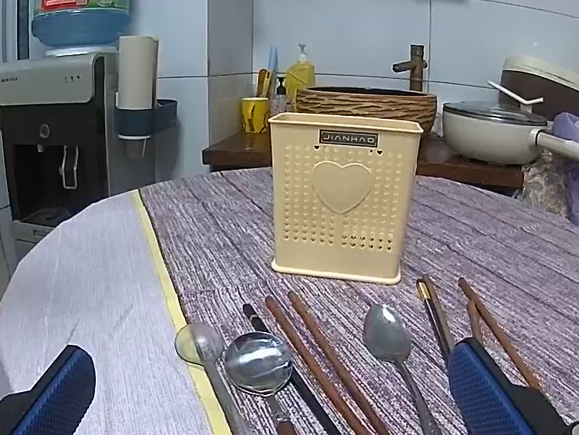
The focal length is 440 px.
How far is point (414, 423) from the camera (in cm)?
24.7
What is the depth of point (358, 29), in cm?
131.8
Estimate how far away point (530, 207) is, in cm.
66.7
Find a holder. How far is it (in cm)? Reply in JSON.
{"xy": [344, 197], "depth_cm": 40.6}
